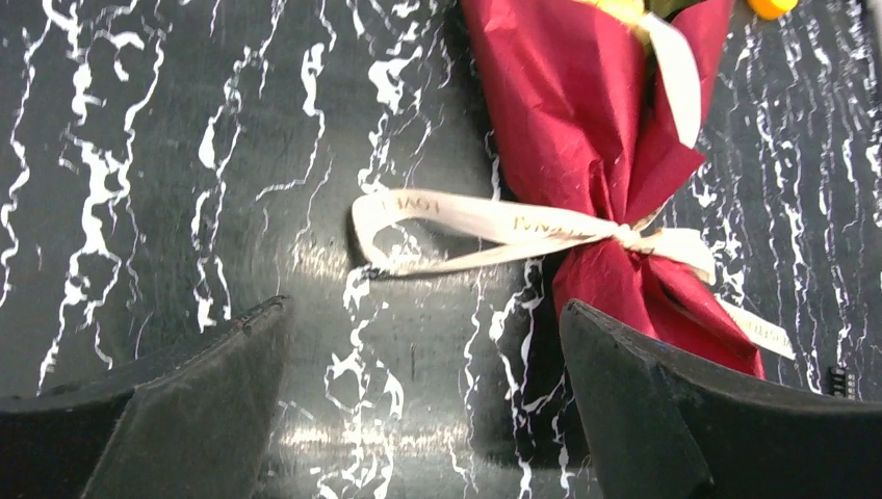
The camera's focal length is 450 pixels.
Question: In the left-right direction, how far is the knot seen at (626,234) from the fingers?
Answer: 13.1 centimeters to the right, roughly.

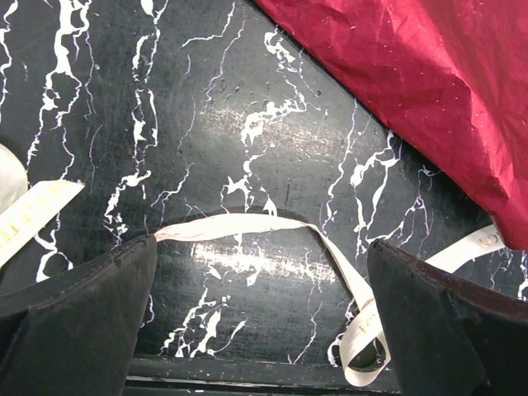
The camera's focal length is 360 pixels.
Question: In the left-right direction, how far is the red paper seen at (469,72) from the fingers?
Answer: 16.6 centimeters to the right, roughly.

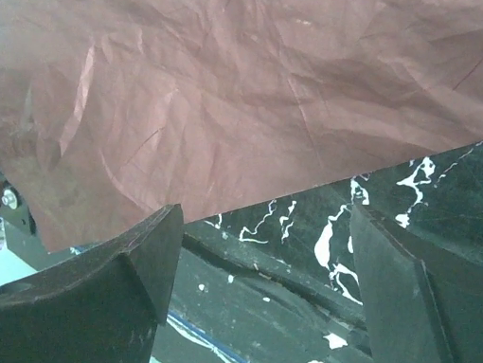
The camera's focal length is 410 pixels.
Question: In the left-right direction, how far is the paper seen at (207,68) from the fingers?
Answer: 2.4 centimeters to the left, roughly.

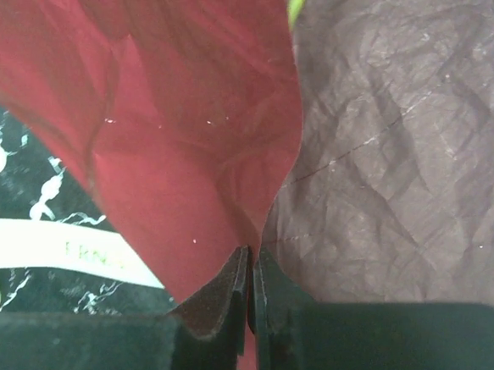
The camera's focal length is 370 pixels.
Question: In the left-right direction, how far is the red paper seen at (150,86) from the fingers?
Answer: 4.1 centimeters to the left, roughly.

